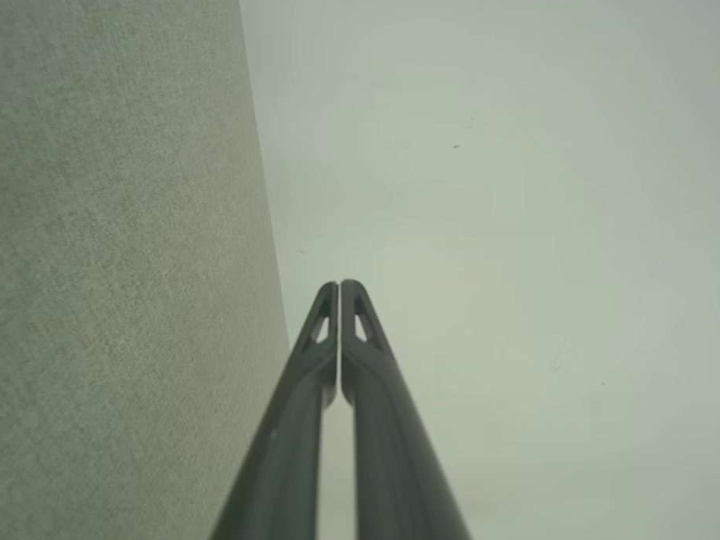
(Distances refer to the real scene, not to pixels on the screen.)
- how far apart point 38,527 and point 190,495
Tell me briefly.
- About 12.1 centimeters, straight-line.
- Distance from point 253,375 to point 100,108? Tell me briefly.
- The distance is about 26.8 centimeters.
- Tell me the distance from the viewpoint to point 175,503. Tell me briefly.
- I'd estimate 22.1 centimeters.
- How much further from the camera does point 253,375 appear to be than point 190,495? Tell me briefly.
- Looks like 12.3 centimeters.
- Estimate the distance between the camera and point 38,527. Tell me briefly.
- I'd say 13.0 centimeters.
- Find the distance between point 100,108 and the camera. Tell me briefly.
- Looks like 16.1 centimeters.
